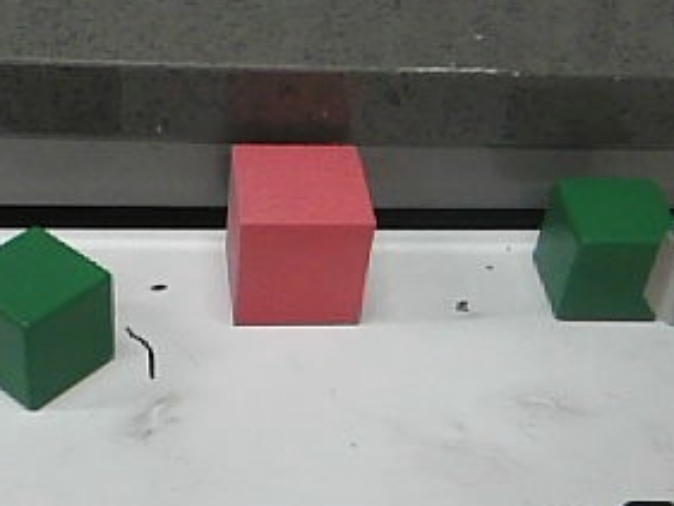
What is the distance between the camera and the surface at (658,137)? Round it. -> Around 58 cm.
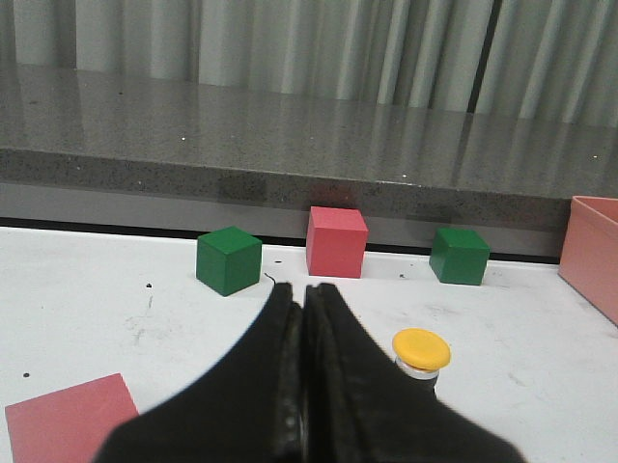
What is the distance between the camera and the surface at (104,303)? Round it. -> Around 44 cm.
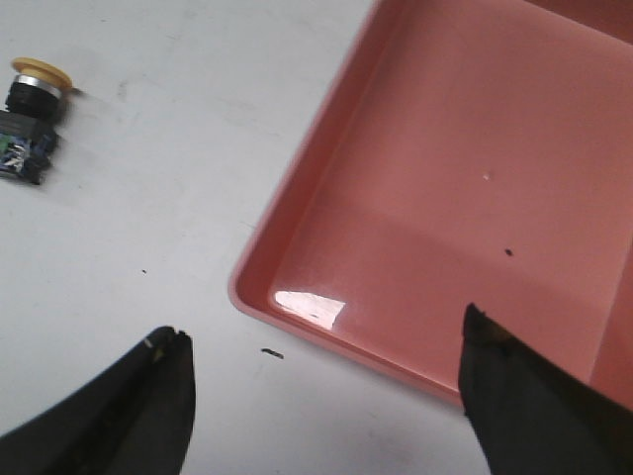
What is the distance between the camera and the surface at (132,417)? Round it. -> Around 8 cm.
